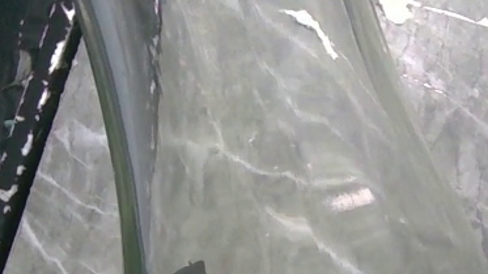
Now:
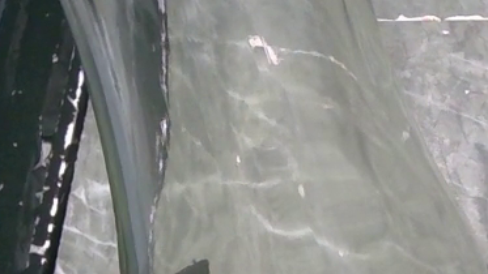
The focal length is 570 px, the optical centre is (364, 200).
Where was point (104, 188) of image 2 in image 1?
[94, 138]
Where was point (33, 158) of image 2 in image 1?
[6, 73]
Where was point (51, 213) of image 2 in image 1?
[23, 151]
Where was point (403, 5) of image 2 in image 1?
out of view
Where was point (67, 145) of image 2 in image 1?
[53, 69]
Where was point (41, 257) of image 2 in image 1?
[4, 204]
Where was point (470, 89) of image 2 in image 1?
out of view
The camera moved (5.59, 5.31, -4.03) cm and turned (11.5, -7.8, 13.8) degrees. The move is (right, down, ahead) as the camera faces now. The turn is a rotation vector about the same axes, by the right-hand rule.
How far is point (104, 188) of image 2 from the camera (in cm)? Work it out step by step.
Match in image 1: (94, 138)
Lens distortion: small
With the camera's turn undone = (94, 138) rotated by (-11.5, 7.8, -13.8) degrees = (188, 306)
Parallax in y = 306 - 188 = 118 px
Pixels from centre = 306 - 200 = 106 px
Depth = (focal length * move down - pixels from centre * move ahead) / parallax = (570 * 5.31 - 106 * (-4.03)) / 118 = (3026.7 - (-427.18)) / 118 = 3453.88 / 118 = 29.3 cm
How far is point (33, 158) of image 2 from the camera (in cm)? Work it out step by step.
Match in image 1: (6, 73)
Lens distortion: small
With the camera's turn undone = (6, 73) rotated by (-11.5, 7.8, -13.8) degrees = (104, 266)
Parallax in y = 266 - 158 = 108 px
Pixels from centre = 266 - 200 = 66 px
Depth = (focal length * move down - pixels from centre * move ahead) / parallax = (570 * 5.31 - 66 * (-4.03)) / 108 = (3026.7 - (-265.98)) / 108 = 3292.68 / 108 = 30.5 cm
